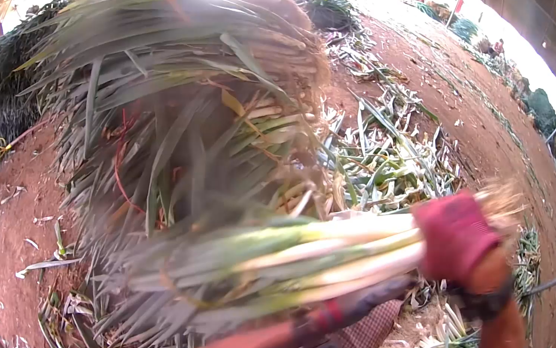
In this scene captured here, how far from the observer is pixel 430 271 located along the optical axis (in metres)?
0.205

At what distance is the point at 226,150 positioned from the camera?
1.850ft

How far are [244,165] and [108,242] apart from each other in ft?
1.571

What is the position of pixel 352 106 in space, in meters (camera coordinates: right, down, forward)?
(0.481, -0.432, 1.367)

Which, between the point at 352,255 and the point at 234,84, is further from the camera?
the point at 234,84

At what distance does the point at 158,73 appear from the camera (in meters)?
0.494

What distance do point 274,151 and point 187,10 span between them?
0.453 metres

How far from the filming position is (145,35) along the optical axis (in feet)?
1.247

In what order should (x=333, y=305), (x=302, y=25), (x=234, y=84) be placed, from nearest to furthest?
(x=333, y=305), (x=234, y=84), (x=302, y=25)

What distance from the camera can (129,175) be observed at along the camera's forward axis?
0.456 m

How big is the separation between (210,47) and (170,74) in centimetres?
13.4

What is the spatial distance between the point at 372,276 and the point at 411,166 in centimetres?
95.1

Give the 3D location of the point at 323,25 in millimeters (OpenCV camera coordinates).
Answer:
(469, -1471, 1900)

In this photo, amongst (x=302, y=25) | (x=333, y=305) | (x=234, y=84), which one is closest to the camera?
(x=333, y=305)

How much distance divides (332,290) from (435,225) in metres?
0.177

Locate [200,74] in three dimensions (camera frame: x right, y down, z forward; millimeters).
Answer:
(-216, -285, 582)

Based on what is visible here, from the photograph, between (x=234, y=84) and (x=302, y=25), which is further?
(x=302, y=25)

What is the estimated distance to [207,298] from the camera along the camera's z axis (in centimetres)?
37.2

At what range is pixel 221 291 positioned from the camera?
0.369m

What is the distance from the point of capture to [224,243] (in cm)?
36.4

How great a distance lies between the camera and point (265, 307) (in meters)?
0.326

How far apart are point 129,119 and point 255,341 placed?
56.7 cm

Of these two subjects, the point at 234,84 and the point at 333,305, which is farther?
the point at 234,84
